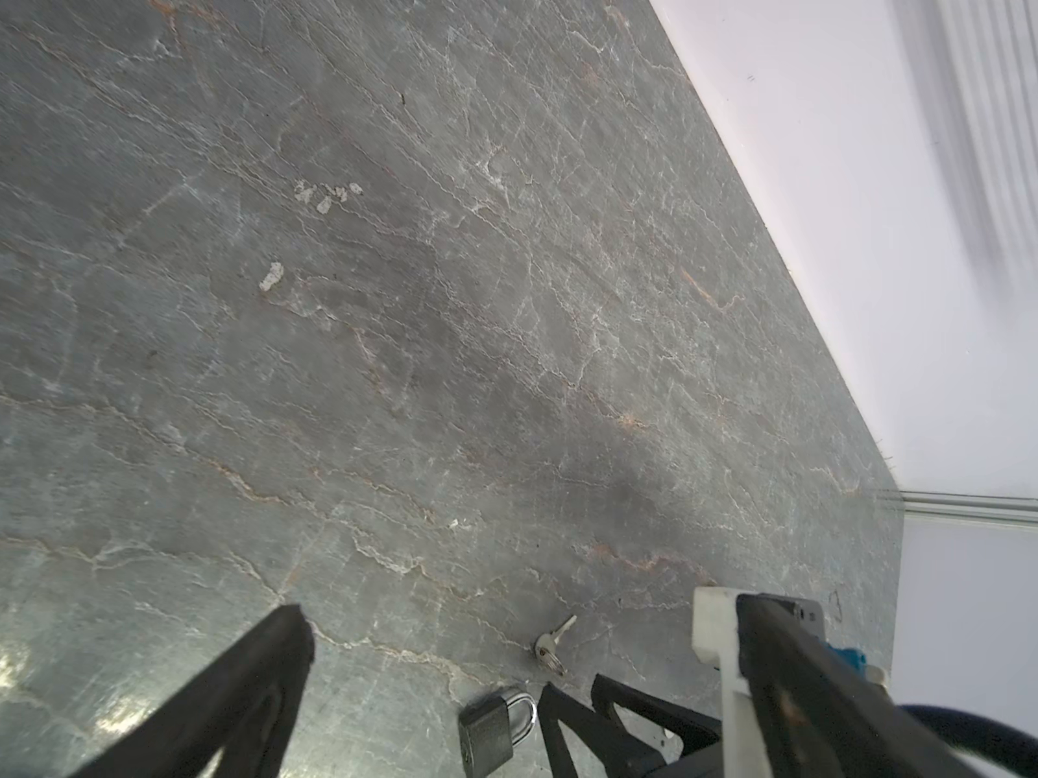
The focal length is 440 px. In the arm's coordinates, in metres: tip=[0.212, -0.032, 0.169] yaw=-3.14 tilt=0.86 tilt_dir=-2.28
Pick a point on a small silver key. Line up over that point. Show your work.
Small silver key: at (545, 646)
Going straight down, the gripper lands at: (316, 532)
Gap right in the picture ≈ 0.149 m
Gap up in the picture ≈ -0.084 m
Picture right, in the arm's axes = (cos(yaw), sin(yaw)) = (cos(-3.14), sin(-3.14)) = (-1.000, -0.002)
Picture up, in the arm's axes = (-sin(yaw), cos(yaw)) = (0.002, -1.000)
Move = gap right × picture right + gap up × picture up = 0.149 × (-1.000, -0.002) + (-0.084) × (0.002, -1.000) = (-0.149, 0.084) m
Target = tip + move = (0.212, -0.032) + (-0.149, 0.084) = (0.063, 0.052) m
Distance to move = √((-0.149)² + 0.084²) = 0.171 m
Lined up to begin with (within 0.02 m)? 0.171 ≥ 0.02, so no
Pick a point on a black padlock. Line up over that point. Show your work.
Black padlock: at (489, 741)
Going straight down, the gripper lands at: (316, 532)
Gap right in the picture ≈ 0.098 m
Gap up in the picture ≈ -0.117 m
Picture right, in the arm's axes = (cos(yaw), sin(yaw)) = (cos(-3.14), sin(-3.14)) = (-1.000, -0.002)
Picture up, in the arm's axes = (-sin(yaw), cos(yaw)) = (0.002, -1.000)
Move = gap right × picture right + gap up × picture up = 0.098 × (-1.000, -0.002) + (-0.117) × (0.002, -1.000) = (-0.098, 0.117) m
Target = tip + move = (0.212, -0.032) + (-0.098, 0.117) = (0.114, 0.085) m
Distance to move = √((-0.098)² + 0.117²) = 0.153 m
Lined up to begin with (within 0.02 m)? 0.153 ≥ 0.02, so no
